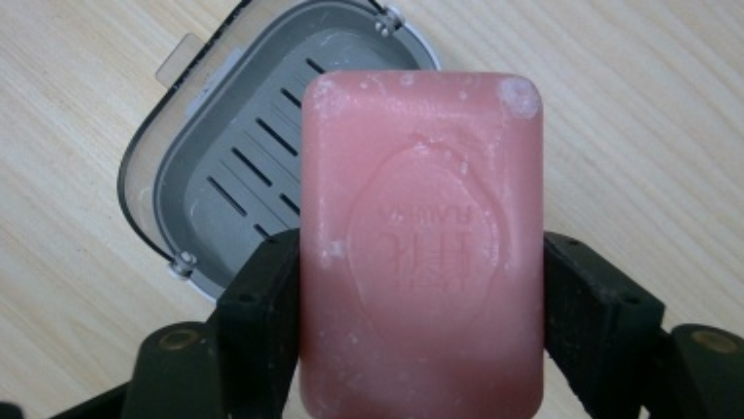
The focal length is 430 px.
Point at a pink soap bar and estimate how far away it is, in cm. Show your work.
Position in the image: (423, 139)
Endpoints: (302, 249), (542, 249)
Size in pixels = 542 − 302 = 240 px
Actual size ≈ 5.0 cm
Depth = focal length × actual size / size in pixels = 430 × 5.0 / 240 = 9.0 cm
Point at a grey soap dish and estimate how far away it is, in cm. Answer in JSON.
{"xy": [207, 176], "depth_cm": 18.3}
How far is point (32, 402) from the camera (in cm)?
21.9
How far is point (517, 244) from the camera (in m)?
0.086
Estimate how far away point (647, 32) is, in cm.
20.1
